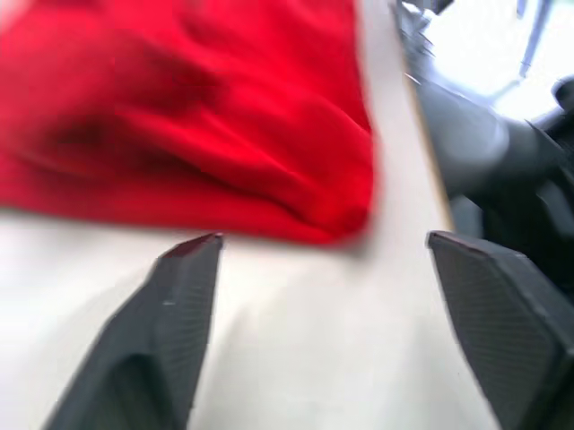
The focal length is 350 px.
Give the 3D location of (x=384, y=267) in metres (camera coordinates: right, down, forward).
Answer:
(0.035, 0.019, 0.128)

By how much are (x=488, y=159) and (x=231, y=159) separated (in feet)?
0.972

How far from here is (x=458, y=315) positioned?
8.4 cm

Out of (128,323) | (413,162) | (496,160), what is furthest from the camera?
(496,160)

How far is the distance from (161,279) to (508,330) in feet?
0.218

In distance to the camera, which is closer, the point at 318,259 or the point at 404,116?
the point at 318,259

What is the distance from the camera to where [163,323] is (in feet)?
0.199

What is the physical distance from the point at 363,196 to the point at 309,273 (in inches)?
1.49

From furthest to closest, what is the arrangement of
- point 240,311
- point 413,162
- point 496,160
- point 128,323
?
point 496,160
point 413,162
point 240,311
point 128,323

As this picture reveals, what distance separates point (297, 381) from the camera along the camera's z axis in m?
0.105

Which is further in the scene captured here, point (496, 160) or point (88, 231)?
point (496, 160)

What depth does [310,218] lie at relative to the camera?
13.4 cm

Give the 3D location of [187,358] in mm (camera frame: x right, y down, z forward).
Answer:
(-19, 28, 68)

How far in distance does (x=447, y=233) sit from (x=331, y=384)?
56mm

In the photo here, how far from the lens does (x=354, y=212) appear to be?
0.134 metres

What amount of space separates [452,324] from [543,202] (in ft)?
1.014

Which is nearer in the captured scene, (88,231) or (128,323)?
(128,323)

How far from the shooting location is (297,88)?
16.8cm

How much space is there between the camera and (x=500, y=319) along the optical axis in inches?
2.64

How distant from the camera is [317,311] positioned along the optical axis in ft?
0.388

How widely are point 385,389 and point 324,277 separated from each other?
4.0 centimetres

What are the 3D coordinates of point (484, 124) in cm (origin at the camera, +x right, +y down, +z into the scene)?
(19.0, -8.7, 33.7)

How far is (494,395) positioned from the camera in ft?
0.230
